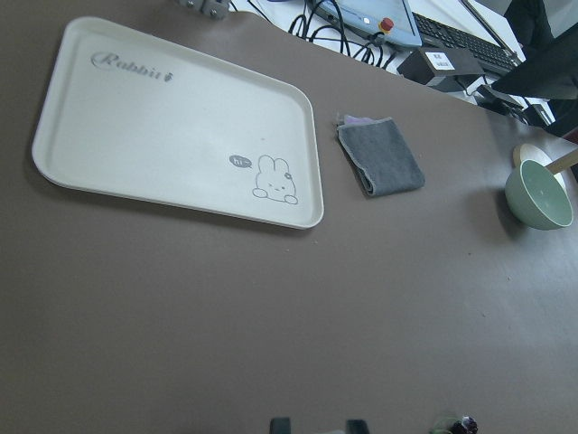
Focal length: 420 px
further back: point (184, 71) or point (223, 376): point (184, 71)
